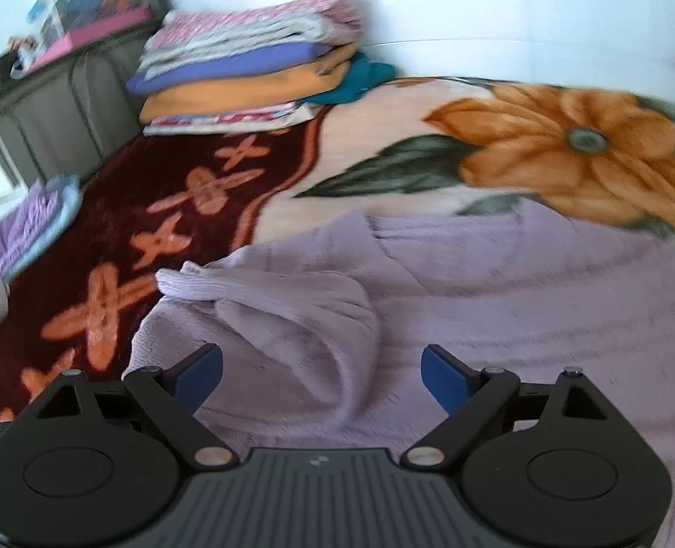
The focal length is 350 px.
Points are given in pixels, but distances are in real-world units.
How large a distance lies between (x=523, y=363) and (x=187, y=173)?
22.61 inches

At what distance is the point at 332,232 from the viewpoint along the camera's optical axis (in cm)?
34.9

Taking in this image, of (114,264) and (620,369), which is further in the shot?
(114,264)

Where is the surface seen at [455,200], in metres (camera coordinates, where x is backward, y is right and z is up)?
(-0.373, 0.130, 0.079)

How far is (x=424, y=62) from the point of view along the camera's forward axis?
71.2 cm

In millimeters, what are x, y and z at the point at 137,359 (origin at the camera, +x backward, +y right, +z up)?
(-254, -162, -71)

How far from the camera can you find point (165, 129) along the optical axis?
660 millimetres

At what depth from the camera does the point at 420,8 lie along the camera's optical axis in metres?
0.612

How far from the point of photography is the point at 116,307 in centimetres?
35.1

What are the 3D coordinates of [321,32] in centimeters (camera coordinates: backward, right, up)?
(-50.9, -2.3, 40.9)

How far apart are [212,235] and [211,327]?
184mm

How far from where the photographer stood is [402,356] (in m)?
0.239

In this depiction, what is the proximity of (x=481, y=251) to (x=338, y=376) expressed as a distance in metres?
0.167

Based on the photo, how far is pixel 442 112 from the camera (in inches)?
21.51

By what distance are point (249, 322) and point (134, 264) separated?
24.8 cm

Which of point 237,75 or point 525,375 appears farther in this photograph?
point 237,75

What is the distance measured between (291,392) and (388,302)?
9.9 cm

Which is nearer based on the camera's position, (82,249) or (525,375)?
(525,375)

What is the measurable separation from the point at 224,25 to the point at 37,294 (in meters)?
0.595

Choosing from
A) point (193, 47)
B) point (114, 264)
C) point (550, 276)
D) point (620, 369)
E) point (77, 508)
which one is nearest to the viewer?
point (77, 508)

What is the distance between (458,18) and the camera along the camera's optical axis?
60.4 cm

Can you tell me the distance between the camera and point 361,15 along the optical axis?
0.662m

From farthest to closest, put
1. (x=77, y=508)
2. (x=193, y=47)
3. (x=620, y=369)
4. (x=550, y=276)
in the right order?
(x=193, y=47)
(x=550, y=276)
(x=620, y=369)
(x=77, y=508)
